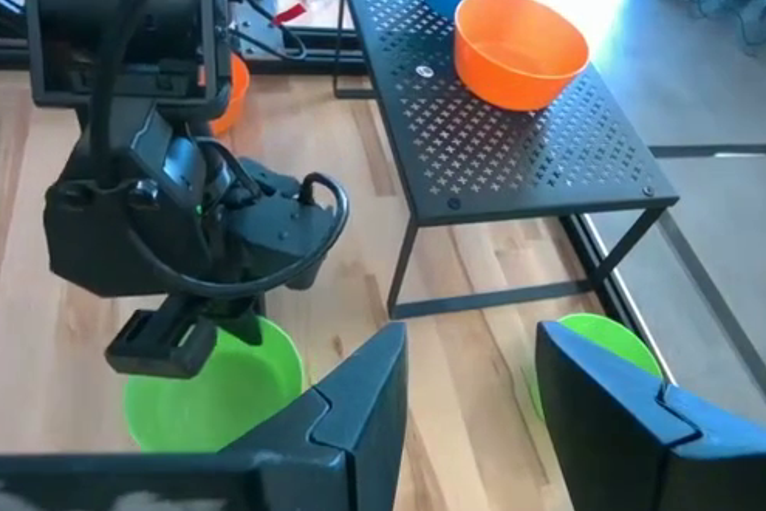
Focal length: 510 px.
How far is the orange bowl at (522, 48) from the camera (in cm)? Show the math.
Actual size: about 11.4 cm
Edge pixels: (455, 51), (588, 51)
Apparent size = 588 - 455 = 133 px
Depth = focal length * actual size / apparent size = 510 * 11.4 / 133 = 43.7 cm
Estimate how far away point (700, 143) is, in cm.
229.4
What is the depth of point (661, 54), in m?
2.70
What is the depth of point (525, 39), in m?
0.46
